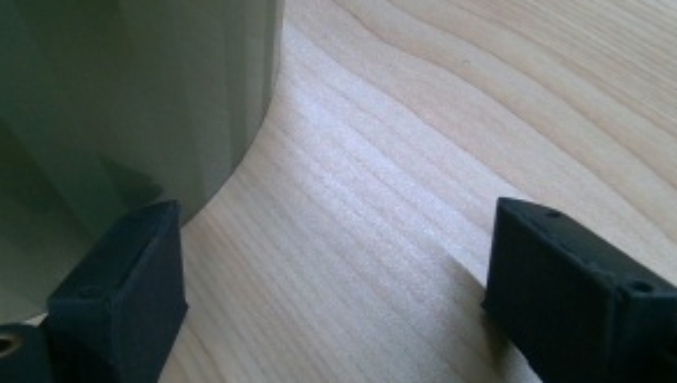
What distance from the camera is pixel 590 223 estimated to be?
12.1 cm

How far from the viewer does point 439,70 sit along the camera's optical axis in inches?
5.61

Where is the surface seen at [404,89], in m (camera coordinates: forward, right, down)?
(0.138, 0.017, -0.027)

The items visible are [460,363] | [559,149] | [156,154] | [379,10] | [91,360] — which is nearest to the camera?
[91,360]

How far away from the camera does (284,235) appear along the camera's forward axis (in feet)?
0.371

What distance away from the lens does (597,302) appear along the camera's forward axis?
2.69 inches

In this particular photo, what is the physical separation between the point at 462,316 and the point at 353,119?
0.182 feet

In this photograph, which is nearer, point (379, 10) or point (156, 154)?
point (156, 154)

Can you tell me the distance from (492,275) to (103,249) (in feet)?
0.229

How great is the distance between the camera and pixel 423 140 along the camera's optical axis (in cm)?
13.0

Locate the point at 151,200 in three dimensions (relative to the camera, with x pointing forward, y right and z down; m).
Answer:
(0.087, -0.033, 0.002)

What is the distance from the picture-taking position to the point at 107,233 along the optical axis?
0.077 meters

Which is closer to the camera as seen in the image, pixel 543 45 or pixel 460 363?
pixel 460 363

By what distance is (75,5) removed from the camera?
0.060 metres

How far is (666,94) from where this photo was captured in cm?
14.3

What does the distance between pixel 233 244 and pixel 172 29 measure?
0.052 metres

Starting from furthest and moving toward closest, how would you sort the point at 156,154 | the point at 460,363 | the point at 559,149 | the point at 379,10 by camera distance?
the point at 379,10
the point at 559,149
the point at 460,363
the point at 156,154

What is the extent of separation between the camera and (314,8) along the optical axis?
6.02 inches

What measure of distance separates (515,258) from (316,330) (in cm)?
4.1

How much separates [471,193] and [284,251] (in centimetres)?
4.7

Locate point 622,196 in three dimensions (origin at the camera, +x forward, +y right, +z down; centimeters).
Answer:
(12.5, 6.7, 0.1)

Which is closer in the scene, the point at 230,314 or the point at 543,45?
the point at 230,314

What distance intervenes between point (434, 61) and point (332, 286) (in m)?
0.073
